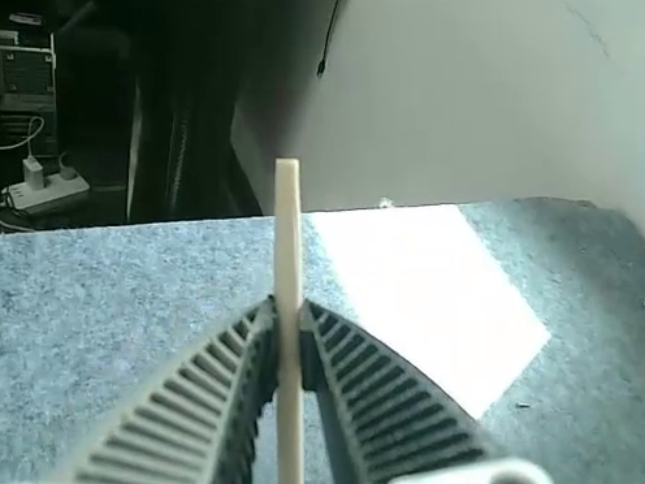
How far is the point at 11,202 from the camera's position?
97.8 centimetres

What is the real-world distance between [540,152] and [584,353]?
289 mm

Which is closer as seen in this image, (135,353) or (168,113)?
(135,353)

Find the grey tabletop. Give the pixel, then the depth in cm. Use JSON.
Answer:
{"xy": [86, 280], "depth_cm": 35.1}

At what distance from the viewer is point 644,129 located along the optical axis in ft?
1.706

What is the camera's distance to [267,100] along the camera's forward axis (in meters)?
1.246

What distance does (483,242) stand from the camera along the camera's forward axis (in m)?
0.458

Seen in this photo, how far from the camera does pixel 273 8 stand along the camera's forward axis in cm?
116.6

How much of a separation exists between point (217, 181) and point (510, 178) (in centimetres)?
60.4

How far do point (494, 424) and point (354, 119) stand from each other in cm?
68.6

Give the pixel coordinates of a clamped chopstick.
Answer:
(286,228)

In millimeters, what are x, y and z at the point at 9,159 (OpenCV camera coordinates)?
(-534, -142, 1025)

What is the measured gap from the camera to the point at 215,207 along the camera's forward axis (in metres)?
1.141

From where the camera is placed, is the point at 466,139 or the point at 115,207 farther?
the point at 115,207

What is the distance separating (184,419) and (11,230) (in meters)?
1.017

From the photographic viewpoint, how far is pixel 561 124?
0.600 m

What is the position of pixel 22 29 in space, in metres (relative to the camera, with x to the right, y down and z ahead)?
(-0.487, -0.346, 0.965)

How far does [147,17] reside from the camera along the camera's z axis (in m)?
0.906

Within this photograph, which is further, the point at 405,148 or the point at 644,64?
the point at 405,148
